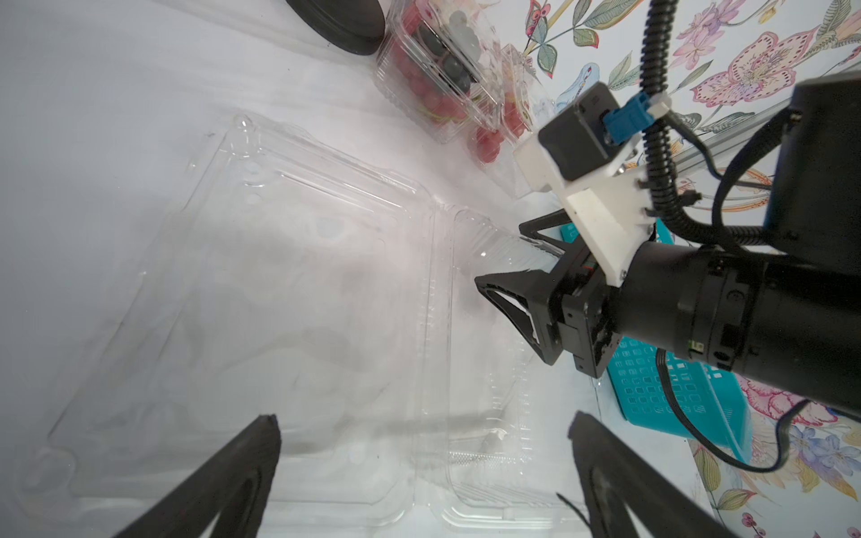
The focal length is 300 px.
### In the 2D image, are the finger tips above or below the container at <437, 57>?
The finger tips appear below the container at <437, 57> in the 2D image.

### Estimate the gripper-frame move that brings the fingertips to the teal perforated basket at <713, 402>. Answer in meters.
You'd move 0.291 meters right, 0.169 meters down and 0.150 meters forward.

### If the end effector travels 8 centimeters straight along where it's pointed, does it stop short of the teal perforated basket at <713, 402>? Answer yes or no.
yes

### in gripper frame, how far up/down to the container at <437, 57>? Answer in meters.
The TCP, moving up or down in gripper coordinates to center on the container at <437, 57>, needs to go 0.117 meters up.

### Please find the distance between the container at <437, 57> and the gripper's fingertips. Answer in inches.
10.2 inches in a straight line.

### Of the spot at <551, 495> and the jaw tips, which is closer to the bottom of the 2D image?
The spot at <551, 495> is nearer the bottom of the 2D image than the jaw tips.

